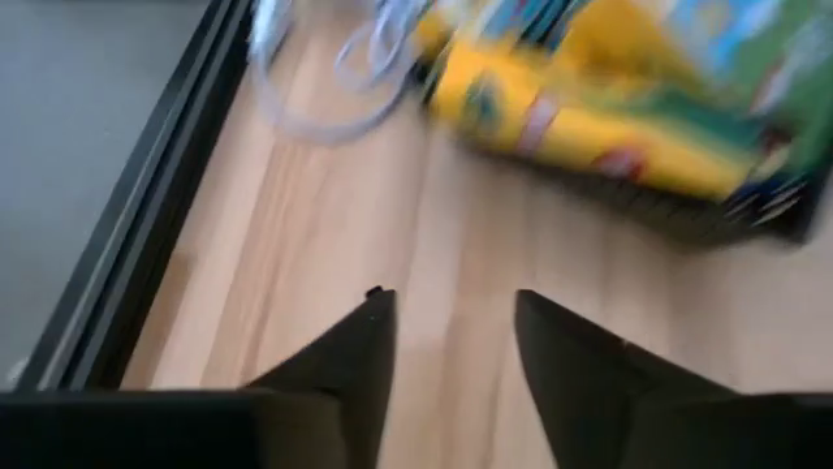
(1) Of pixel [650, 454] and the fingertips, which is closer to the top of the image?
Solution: The fingertips.
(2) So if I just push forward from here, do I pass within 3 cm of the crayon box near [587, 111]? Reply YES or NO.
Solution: NO.
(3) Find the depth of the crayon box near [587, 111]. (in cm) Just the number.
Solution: 13.4
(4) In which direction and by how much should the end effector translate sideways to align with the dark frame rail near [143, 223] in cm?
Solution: left by 15.4
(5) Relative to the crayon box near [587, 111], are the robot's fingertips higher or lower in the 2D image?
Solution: Lower.
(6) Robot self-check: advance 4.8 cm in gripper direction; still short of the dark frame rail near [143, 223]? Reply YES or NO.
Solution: YES.
